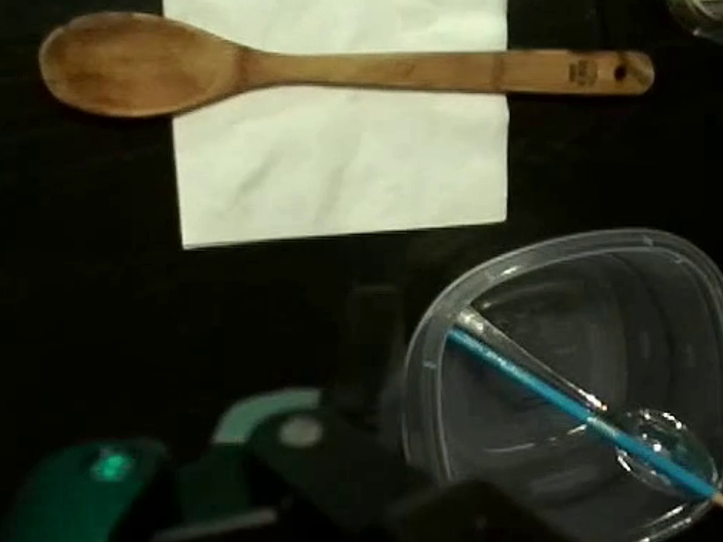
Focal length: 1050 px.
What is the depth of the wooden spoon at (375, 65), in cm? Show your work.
Actual size: about 29.8 cm
Opposite edges: (40, 65), (652, 65)
Apparent size = 652 - 40 = 612 px
Depth = focal length * actual size / apparent size = 1050 * 29.8 / 612 = 51.1 cm
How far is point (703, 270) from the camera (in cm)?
49.5
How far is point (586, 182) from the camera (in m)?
0.56
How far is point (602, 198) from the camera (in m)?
0.56
